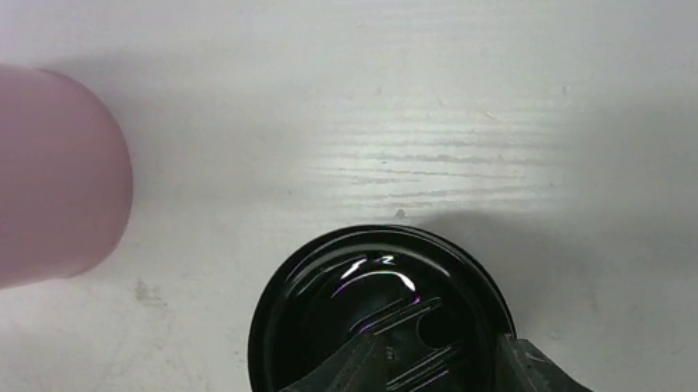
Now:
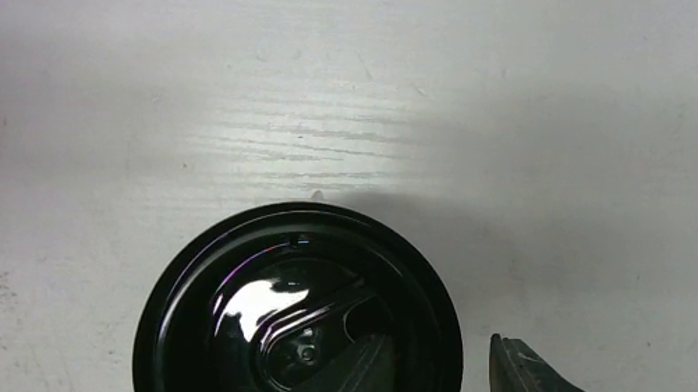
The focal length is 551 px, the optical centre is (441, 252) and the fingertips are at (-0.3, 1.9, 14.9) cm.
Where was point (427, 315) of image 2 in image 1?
[481, 322]
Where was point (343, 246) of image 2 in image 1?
[408, 260]
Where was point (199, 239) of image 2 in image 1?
[293, 257]
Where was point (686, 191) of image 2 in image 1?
out of view
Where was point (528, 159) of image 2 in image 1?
[592, 171]
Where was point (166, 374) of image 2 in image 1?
[273, 370]
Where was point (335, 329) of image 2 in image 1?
[412, 336]
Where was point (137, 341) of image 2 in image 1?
[250, 343]
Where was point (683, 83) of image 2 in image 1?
out of view
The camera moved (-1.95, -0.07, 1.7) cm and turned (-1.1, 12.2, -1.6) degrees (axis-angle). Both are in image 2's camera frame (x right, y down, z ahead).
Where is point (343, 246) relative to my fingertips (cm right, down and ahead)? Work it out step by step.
Same point in image 1: (408, 260)
Lens distortion: small
Without the rotation = (408, 260) rotated by (1.1, -12.2, 1.6) degrees = (287, 247)
Disparity in x = 287 - 343 = -56 px
Pixels from centre = 287 - 441 = -154 px
Depth = (focal length * move right - pixels from centre * move ahead) / disparity = (551 * (-1.95) - (-154) * 1.7) / (-56) = (-1074.45 - (-261.8)) / (-56) = -812.65 / (-56) = 14.5 cm
Right of the camera = (x - centre x) * depth / focal length = (343 - 441) * 14.5 / 551 = -2.6 cm
Down from the camera = (y - centre y) * depth / focal length = (246 - 252) * 14.5 / 551 = -0.2 cm
Offset = (right, down, depth) - fingertips = (-2.6, -0.2, 14.5) - (-0.3, 1.9, 14.9) = (-2.3, -2.1, -0.4) cm
Between the fingers? maybe
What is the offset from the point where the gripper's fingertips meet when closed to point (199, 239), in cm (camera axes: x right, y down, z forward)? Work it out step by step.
Same point in image 1: (293, 257)
Lens distortion: small
Without the rotation = (293, 257) rotated by (1.1, -12.2, 1.6) degrees = (157, 240)
Disparity in x = 157 - 199 = -42 px
Pixels from centre = 157 - 441 = -284 px
Depth = (focal length * move right - pixels from centre * move ahead) / disparity = (551 * (-1.95) - (-284) * 1.7) / (-42) = (-1074.45 - (-482.8)) / (-42) = -591.65 / (-42) = 14.1 cm
Right of the camera = (x - centre x) * depth / focal length = (199 - 441) * 14.1 / 551 = -6.2 cm
Down from the camera = (y - centre y) * depth / focal length = (239 - 252) * 14.1 / 551 = -0.3 cm
Offset = (right, down, depth) - fingertips = (-6.2, -0.3, 14.1) - (-0.3, 1.9, 14.9) = (-5.9, -2.2, -0.8) cm
Between the fingers? no
